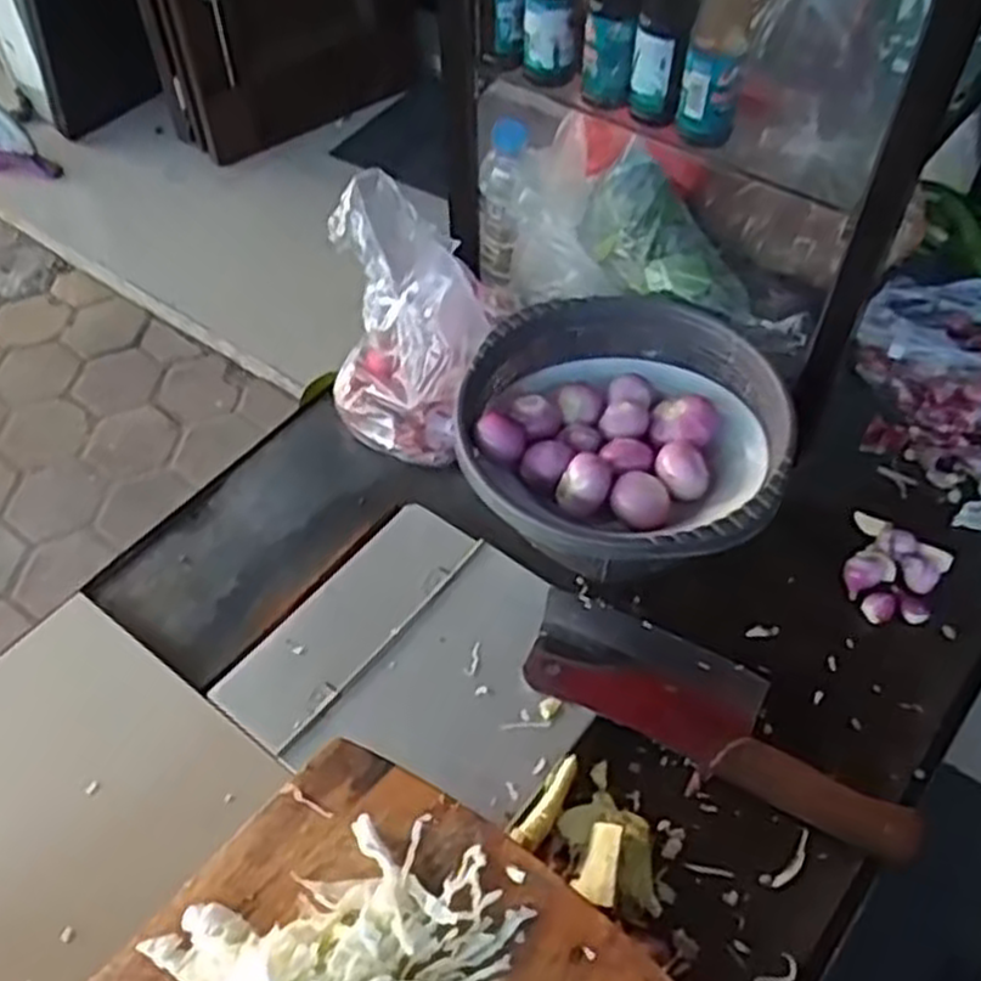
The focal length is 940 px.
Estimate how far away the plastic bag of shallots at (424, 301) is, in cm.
81.2
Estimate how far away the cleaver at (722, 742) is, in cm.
66.3
